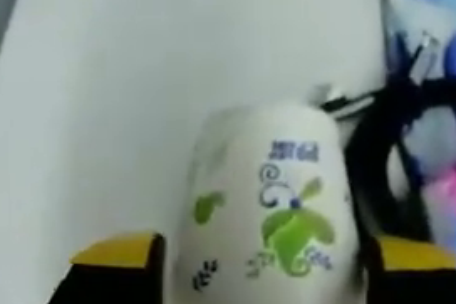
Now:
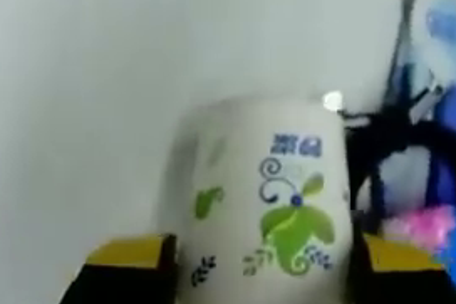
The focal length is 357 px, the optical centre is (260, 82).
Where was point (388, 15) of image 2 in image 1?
out of view
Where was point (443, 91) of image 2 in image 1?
[442, 45]
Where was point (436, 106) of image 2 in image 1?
[443, 62]
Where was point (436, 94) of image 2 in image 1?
[433, 50]
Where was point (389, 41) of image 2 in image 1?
[374, 17]
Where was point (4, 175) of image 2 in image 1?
[43, 252]
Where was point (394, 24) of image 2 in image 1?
[375, 0]
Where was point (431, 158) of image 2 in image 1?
[455, 112]
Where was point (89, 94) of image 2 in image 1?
[103, 156]
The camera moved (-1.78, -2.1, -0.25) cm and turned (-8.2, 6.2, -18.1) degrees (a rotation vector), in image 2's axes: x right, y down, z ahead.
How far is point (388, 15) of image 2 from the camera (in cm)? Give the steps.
In image 1: out of view, so can't triangulate
Estimated depth ≈ 19.6 cm
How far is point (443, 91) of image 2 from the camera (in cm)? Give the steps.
In image 1: (442, 45)
Lens distortion: too large to triangulate
Estimated depth ≈ 18.5 cm
